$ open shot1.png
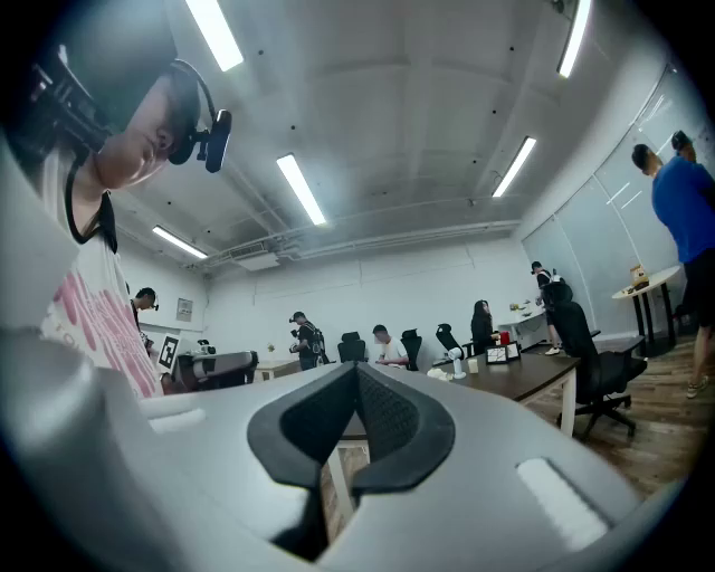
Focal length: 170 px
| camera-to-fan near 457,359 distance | 2.8 ft. |
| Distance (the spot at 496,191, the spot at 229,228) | 16.8 ft. |
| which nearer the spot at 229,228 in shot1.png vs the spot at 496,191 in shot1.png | The spot at 496,191 in shot1.png. |
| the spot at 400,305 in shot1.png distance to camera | 10.4 ft. |
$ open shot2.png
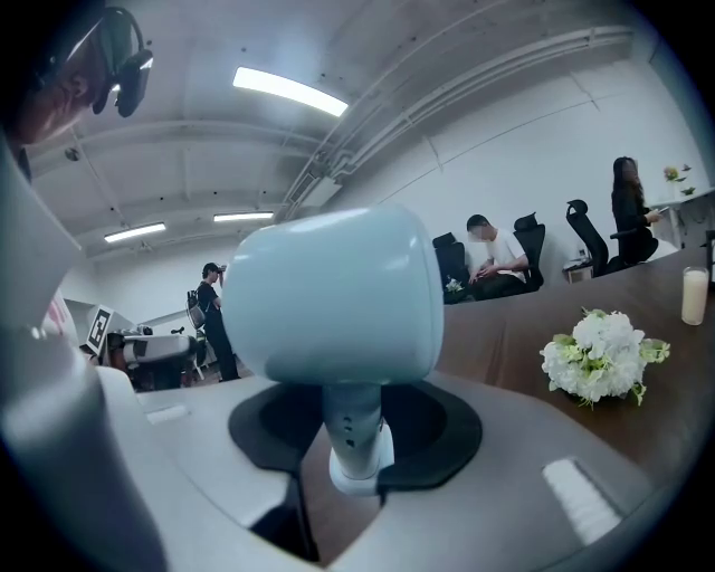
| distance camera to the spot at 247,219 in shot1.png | 9.7 ft. |
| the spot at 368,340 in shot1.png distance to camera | 10.0 ft. |
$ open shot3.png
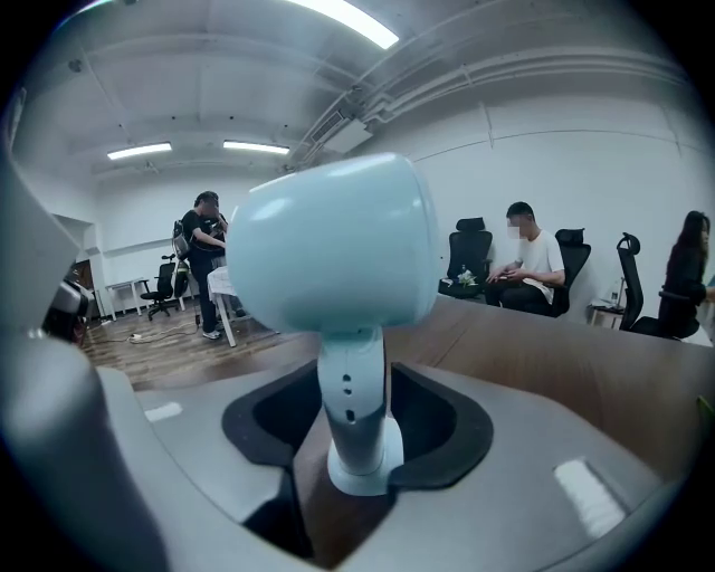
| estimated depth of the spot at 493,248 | 5.3 ft. |
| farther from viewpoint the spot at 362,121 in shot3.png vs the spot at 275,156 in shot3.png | The spot at 275,156 in shot3.png. |
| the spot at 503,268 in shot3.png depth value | 4.0 ft. |
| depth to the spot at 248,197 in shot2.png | 10.5 ft. |
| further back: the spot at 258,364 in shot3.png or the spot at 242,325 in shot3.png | The spot at 242,325 in shot3.png. |
